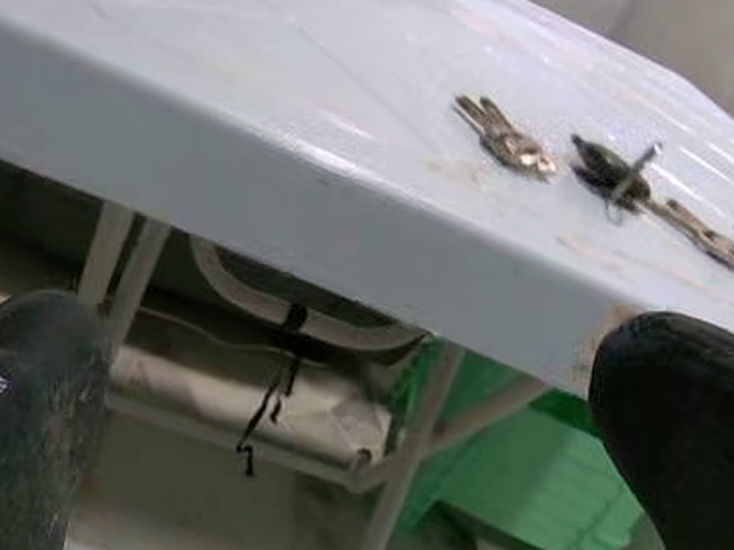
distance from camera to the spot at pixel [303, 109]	276 millimetres.
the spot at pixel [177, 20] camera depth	297 millimetres.
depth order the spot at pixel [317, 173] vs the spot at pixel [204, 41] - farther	The spot at pixel [204, 41].
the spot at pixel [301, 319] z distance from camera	804 millimetres.
